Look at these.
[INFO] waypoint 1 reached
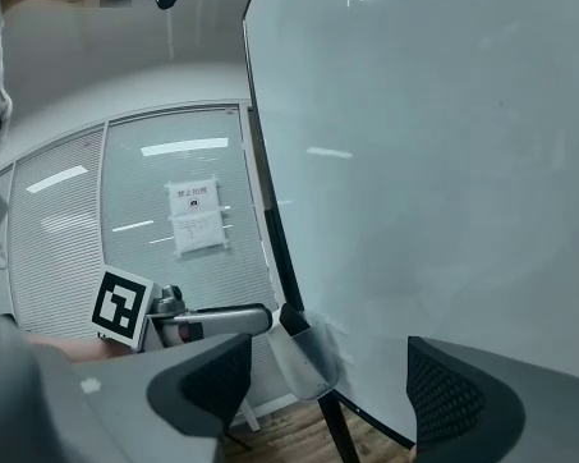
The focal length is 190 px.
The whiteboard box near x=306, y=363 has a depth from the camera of 19.7 cm.
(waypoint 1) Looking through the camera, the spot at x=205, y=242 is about 122.4 cm away.
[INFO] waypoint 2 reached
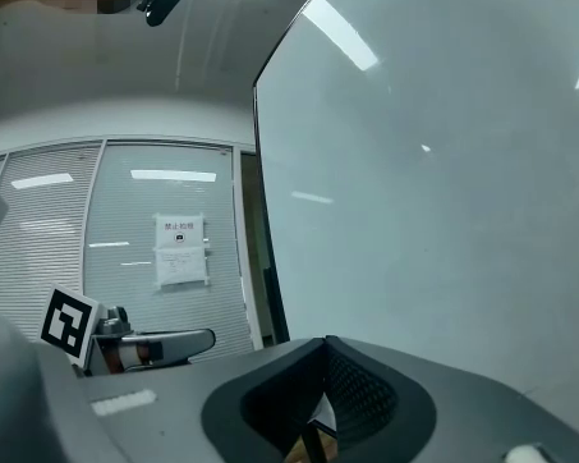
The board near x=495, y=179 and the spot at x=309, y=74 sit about 32.7 cm from each other.
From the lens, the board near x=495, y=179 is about 8.8 cm away.
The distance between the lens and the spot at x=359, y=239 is 20.0 cm.
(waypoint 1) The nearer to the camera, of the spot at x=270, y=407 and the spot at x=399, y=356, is the spot at x=399, y=356.
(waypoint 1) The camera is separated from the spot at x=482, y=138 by 5.9 cm.
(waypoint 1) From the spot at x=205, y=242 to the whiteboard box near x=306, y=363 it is 117.1 cm.
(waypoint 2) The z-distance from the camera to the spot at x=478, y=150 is 9.8 cm.
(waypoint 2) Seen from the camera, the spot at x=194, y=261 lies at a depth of 124.8 cm.
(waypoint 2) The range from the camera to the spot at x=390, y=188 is 16.8 cm.
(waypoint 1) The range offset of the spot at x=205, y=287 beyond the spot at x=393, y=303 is 105.3 cm.
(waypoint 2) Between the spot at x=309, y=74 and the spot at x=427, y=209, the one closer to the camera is the spot at x=427, y=209.
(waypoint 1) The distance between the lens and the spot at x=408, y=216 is 10.6 cm.
